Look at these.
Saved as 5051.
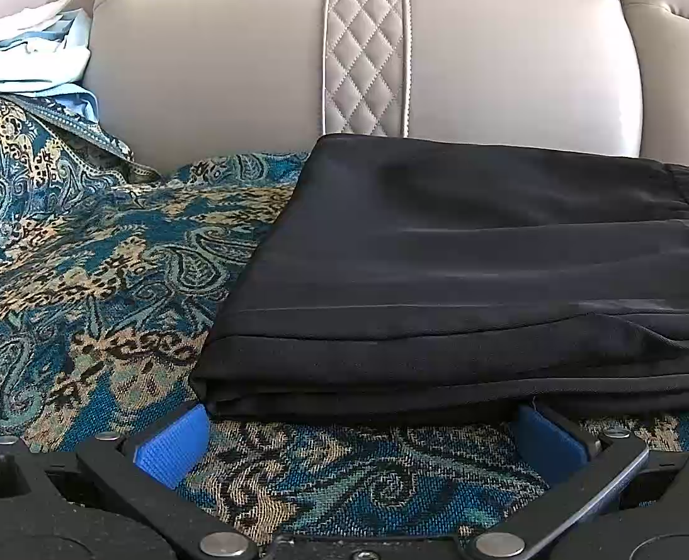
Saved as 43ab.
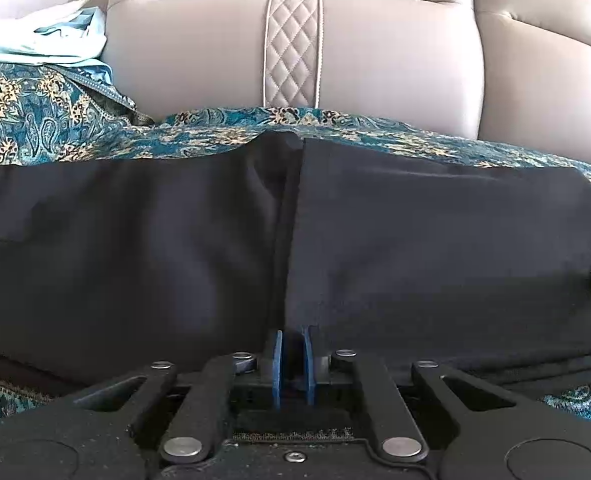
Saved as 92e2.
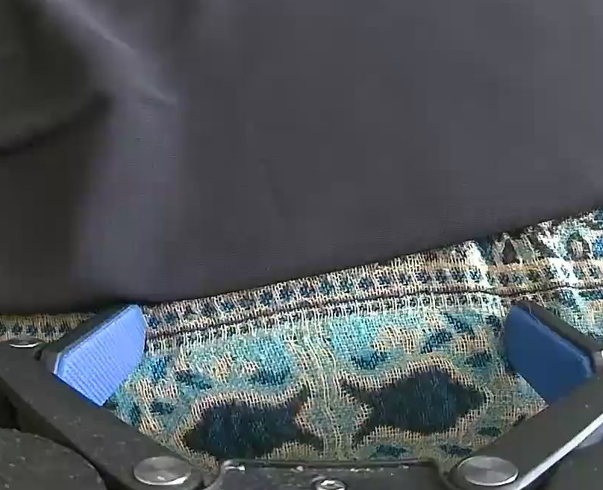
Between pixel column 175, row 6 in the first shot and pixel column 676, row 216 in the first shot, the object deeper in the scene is pixel column 175, row 6 in the first shot.
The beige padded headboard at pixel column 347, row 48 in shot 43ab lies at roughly 534 mm from the camera.
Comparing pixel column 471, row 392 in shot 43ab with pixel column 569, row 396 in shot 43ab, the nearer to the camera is pixel column 471, row 392 in shot 43ab.
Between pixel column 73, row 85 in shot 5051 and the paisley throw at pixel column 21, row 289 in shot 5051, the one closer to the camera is the paisley throw at pixel column 21, row 289 in shot 5051.
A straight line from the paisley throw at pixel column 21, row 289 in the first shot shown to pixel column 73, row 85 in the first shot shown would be 354 mm long.
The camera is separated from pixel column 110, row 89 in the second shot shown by 530 mm.
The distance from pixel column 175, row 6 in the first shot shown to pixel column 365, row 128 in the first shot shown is 281 mm.
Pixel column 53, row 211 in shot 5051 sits 394 mm from the camera.
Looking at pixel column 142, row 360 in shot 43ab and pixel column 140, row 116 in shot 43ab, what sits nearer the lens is pixel column 142, row 360 in shot 43ab.
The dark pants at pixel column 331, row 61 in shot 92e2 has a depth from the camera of 183 mm.
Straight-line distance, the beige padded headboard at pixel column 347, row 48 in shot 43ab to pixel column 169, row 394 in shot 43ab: 576 mm.
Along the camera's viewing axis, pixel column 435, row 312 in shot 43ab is 189 mm out.
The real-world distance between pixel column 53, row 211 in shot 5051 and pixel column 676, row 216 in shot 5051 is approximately 518 mm.
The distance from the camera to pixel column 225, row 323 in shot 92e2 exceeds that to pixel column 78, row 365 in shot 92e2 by 42 mm.
